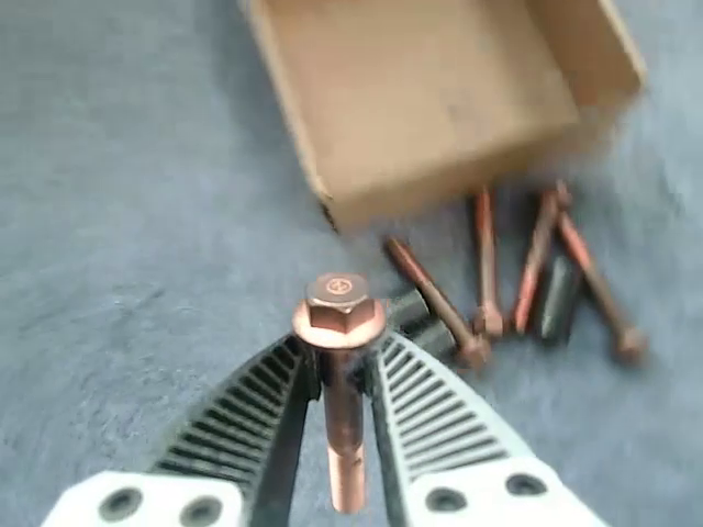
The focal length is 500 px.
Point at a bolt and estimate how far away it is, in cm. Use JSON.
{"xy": [631, 343], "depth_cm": 22.9}
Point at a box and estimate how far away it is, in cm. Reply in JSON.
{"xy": [415, 101], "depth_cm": 27.6}
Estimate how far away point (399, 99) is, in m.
0.277
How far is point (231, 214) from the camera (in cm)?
27.6
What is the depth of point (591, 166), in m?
0.257
